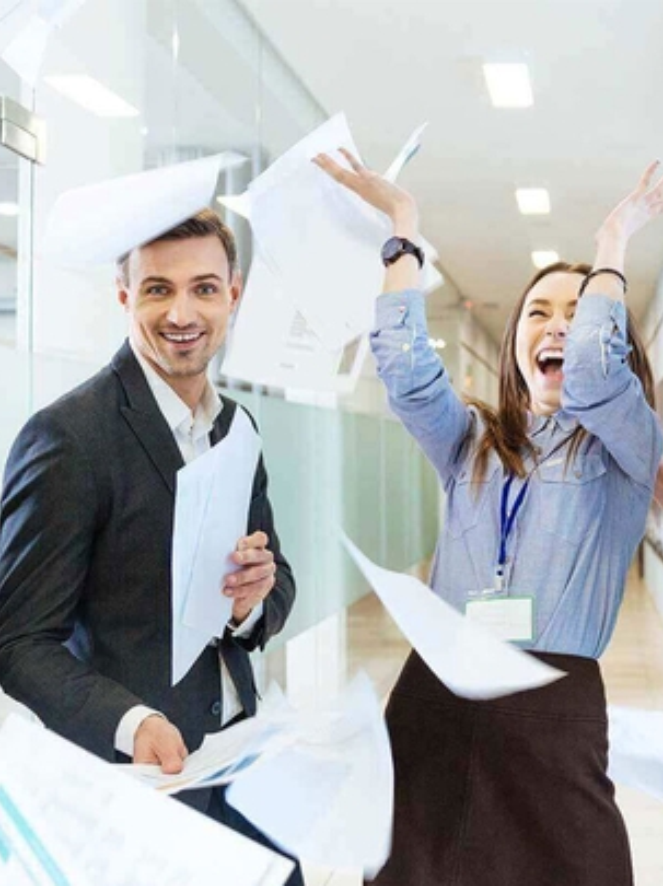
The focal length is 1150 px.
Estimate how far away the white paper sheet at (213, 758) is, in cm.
129.7
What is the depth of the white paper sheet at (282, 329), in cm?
177.4
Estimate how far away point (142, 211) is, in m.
1.643
